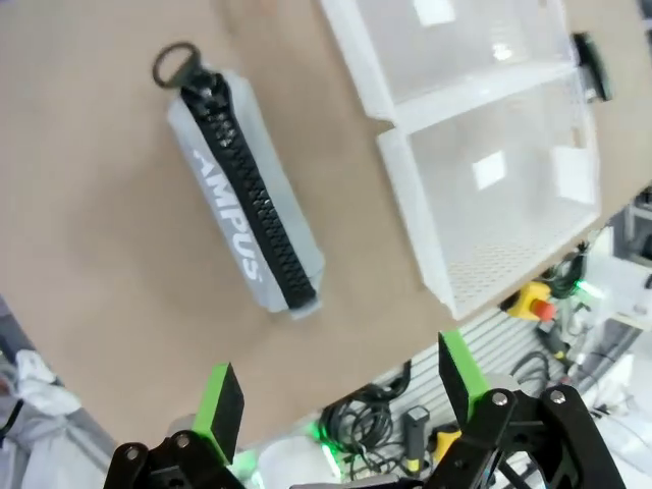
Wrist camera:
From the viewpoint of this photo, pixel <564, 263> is 716 mm away.
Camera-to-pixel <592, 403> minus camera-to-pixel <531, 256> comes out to 430 mm.
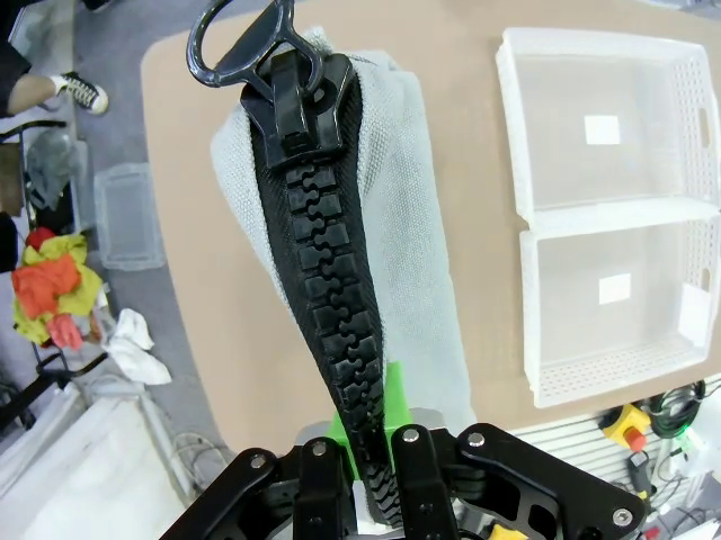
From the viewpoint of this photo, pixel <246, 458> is 107 mm away.
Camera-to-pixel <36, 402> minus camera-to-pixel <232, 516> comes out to 1551 mm.
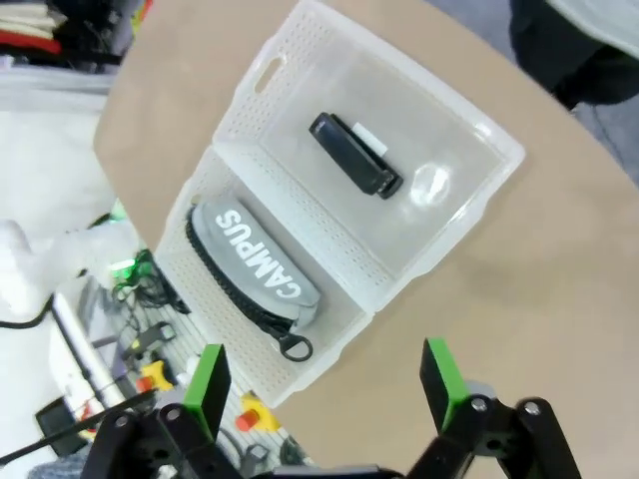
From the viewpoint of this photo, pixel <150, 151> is 605 mm away.
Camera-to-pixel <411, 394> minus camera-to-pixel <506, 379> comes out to 62 mm.
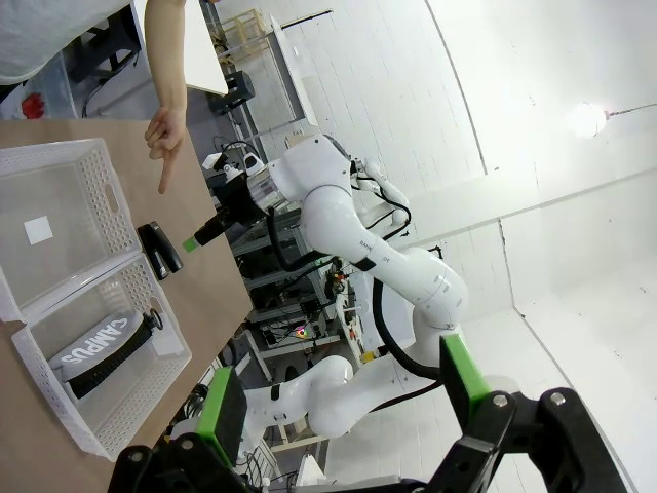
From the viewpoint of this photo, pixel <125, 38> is 1406 mm away.
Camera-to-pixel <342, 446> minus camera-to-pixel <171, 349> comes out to 2850 mm.
